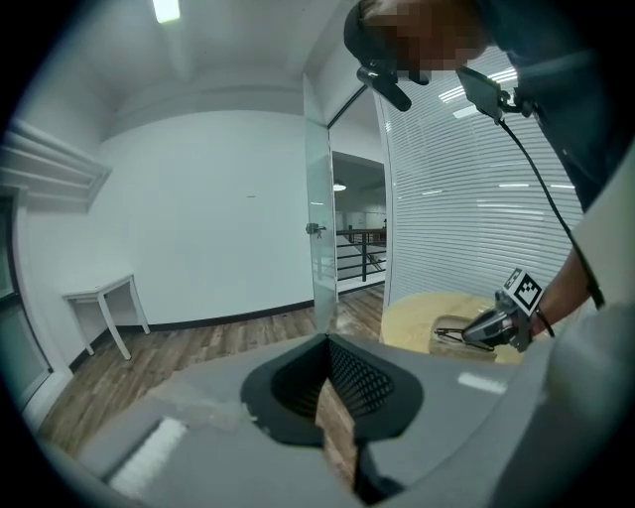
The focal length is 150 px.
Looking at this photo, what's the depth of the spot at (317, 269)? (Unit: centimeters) 103.7cm from the camera.
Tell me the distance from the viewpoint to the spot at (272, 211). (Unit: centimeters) I'd say 155.4cm.
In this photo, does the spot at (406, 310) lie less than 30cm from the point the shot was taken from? No
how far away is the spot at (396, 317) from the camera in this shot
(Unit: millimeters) Approximately 442mm.
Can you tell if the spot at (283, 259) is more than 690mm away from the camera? Yes
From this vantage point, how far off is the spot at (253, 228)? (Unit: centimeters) It's about 150.4cm away.
